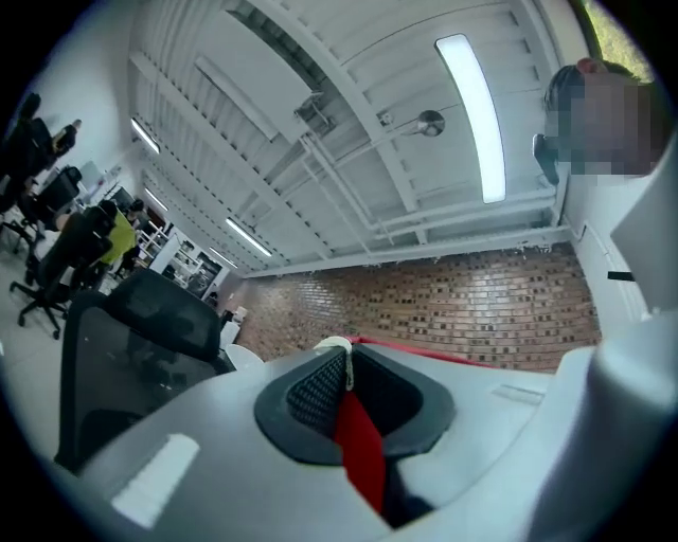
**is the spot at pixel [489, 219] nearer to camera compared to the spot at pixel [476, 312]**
no

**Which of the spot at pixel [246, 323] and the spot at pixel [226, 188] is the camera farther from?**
Looking at the spot at pixel [246, 323] and the spot at pixel [226, 188], the one further back is the spot at pixel [246, 323].

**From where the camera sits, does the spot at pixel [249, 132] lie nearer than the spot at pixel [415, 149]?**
no

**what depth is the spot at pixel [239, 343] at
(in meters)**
From the lens, the spot at pixel [239, 343] is about 3.02m away.

